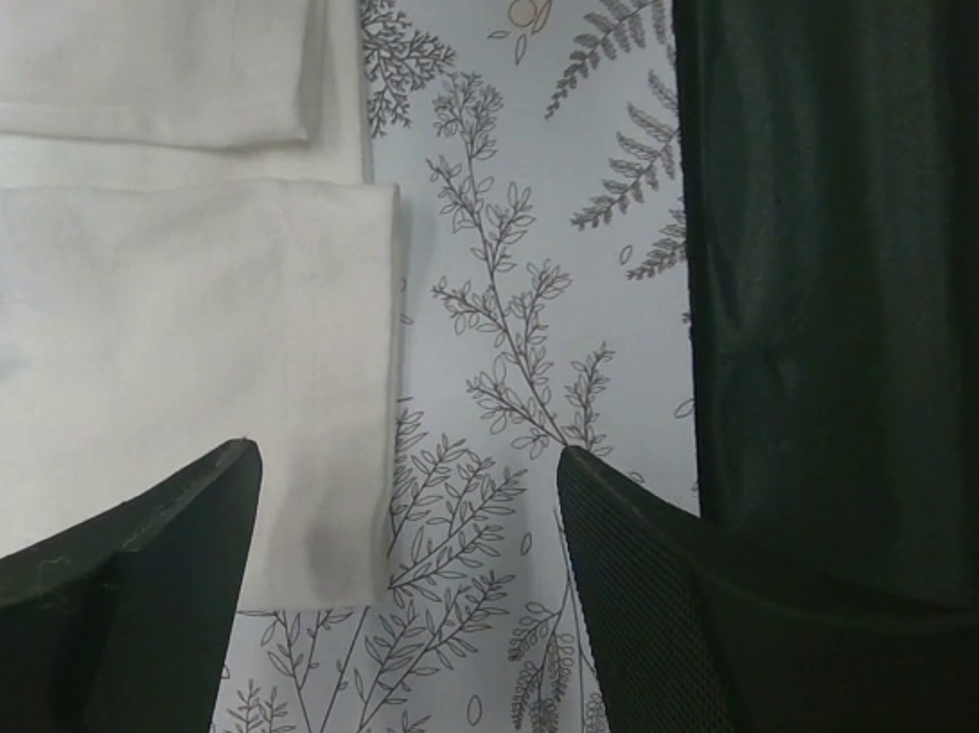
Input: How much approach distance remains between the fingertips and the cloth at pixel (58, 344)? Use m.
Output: about 0.043 meters
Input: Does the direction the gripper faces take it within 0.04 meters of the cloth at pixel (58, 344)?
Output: no
